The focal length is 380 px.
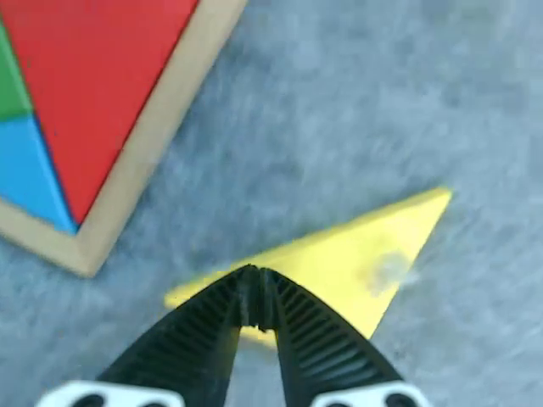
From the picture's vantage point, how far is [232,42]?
114 millimetres

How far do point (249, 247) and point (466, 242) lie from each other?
0.07m

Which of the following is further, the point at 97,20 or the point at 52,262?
the point at 52,262

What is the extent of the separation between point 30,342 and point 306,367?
0.321 feet

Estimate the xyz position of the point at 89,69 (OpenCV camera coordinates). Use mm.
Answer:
(-52, -37, 105)

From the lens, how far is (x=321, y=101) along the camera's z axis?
119mm

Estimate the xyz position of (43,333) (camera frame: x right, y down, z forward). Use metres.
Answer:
(-0.078, 0.043, 0.126)

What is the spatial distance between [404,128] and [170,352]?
0.308 ft

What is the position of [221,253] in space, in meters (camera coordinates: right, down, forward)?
(-0.020, 0.017, 0.126)

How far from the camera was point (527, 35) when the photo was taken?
12.1 centimetres

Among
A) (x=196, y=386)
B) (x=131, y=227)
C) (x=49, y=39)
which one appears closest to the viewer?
(x=196, y=386)

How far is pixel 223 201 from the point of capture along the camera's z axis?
123mm

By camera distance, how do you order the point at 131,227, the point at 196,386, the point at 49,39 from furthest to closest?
the point at 131,227, the point at 49,39, the point at 196,386

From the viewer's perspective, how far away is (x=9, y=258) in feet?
0.40

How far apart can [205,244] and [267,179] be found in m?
0.03

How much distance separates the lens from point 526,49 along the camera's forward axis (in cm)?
12.1

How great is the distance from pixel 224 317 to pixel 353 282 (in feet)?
0.15

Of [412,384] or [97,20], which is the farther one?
[412,384]

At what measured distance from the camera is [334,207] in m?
0.13

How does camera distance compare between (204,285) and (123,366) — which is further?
(204,285)

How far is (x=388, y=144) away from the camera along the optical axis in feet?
0.41

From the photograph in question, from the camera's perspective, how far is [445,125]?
12.4 cm

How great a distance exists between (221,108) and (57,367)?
102mm
